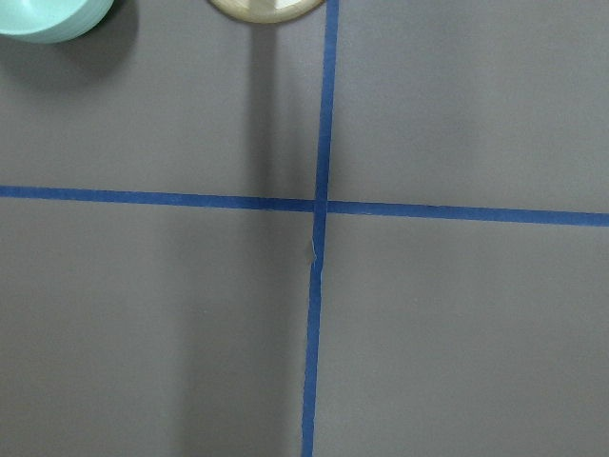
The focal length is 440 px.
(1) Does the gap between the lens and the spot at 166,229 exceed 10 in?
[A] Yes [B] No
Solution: A
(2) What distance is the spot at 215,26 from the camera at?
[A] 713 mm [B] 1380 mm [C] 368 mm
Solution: C
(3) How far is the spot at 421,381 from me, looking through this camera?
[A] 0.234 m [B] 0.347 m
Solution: B
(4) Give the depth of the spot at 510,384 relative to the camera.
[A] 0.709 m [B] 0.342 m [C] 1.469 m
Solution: B
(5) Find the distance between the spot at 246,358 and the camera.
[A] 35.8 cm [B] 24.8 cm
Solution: A
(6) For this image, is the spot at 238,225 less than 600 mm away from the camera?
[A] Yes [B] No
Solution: A
